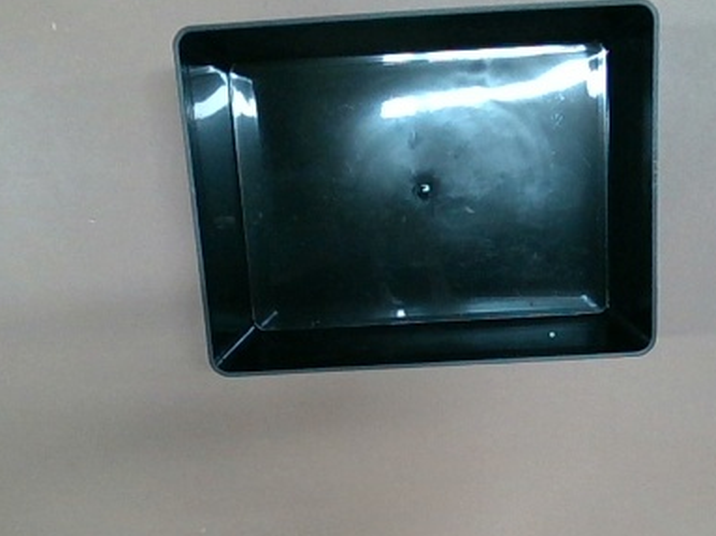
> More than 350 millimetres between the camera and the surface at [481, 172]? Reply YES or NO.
YES
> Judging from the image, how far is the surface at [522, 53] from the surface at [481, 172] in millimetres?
98 millimetres
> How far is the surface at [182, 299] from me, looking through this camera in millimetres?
631 millimetres
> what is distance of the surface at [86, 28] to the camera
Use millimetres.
607 millimetres
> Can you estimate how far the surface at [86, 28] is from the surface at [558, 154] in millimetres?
390 millimetres
